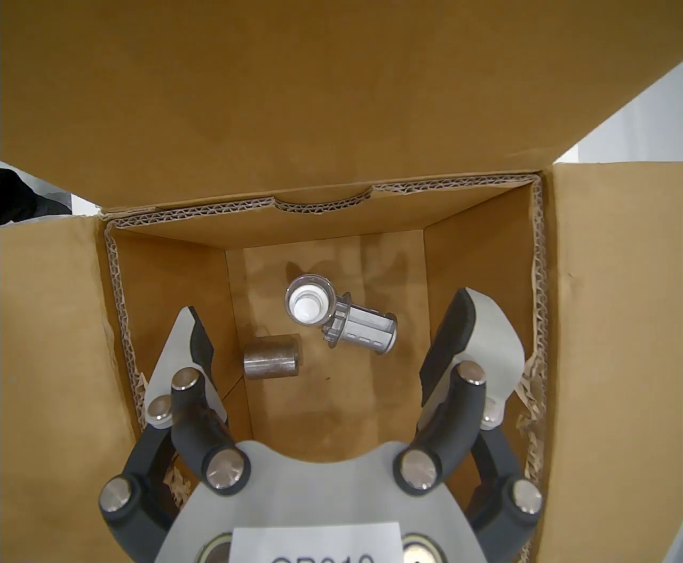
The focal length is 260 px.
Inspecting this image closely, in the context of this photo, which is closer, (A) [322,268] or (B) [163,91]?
(B) [163,91]

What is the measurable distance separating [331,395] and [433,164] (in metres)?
0.260

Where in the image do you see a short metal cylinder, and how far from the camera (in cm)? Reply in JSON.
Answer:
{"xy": [271, 364], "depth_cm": 25.3}

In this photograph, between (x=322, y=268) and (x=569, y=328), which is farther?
(x=322, y=268)

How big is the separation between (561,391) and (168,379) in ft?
0.620

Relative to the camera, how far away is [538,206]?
13.2 cm

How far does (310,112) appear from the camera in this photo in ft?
0.247

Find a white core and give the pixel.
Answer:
[309,305]

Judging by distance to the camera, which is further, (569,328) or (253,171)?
(569,328)

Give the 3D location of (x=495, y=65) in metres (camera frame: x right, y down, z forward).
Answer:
(0.042, -0.057, 0.062)

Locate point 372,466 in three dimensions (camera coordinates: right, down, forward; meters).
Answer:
(0.009, 0.043, 0.060)

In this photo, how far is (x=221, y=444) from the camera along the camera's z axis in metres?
0.065

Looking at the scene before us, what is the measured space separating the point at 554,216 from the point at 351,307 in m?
0.164

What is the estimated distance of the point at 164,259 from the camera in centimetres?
17.1

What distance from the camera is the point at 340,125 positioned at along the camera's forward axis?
8.2cm

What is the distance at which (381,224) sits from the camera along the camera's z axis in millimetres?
221

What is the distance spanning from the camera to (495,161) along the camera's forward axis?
0.114 m

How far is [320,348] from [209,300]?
0.413 feet

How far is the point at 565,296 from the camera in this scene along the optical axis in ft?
0.430
